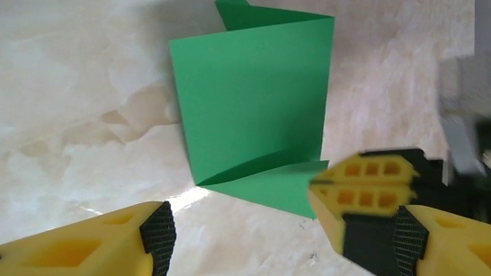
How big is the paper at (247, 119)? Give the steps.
True size ≈ 13.2 cm
Edge pixels: (243, 199), (253, 7)
Size in pixels = √((253 − 243)² + (199 − 7)²) = 192 px
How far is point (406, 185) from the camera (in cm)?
18.7
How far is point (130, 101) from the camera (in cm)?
19.4
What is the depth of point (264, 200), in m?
0.26
